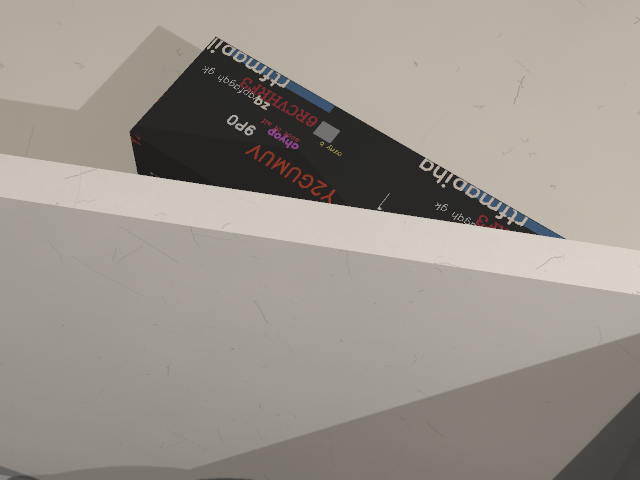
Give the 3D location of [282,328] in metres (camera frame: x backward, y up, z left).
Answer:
(-0.265, -0.018, 0.007)

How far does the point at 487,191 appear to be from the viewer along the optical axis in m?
0.44

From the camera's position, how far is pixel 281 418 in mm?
308

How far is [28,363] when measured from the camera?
0.30 meters

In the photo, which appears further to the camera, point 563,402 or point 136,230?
point 563,402

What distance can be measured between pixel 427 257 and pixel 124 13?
0.27 meters

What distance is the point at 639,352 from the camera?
0.25 metres

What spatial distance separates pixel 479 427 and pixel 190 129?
0.503 feet

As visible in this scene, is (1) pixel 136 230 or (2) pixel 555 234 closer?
(1) pixel 136 230

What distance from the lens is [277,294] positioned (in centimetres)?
25.2

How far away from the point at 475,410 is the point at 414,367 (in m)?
0.02

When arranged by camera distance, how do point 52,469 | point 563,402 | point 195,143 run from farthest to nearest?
point 195,143
point 52,469
point 563,402

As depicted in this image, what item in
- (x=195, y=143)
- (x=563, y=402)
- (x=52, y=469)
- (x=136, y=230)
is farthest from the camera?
(x=195, y=143)

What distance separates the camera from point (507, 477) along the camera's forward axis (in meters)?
0.32

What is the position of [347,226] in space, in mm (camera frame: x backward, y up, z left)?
(-234, 2, -5)

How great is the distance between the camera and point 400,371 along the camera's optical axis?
274mm

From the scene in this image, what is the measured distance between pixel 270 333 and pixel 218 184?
0.13 meters

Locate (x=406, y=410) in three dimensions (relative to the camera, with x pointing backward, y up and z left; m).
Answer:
(-0.291, -0.037, -0.019)

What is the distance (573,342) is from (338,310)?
0.04m

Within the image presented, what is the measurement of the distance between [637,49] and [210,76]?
0.507 ft

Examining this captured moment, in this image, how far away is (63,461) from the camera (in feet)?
1.19

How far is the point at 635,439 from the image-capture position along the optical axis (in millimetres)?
285
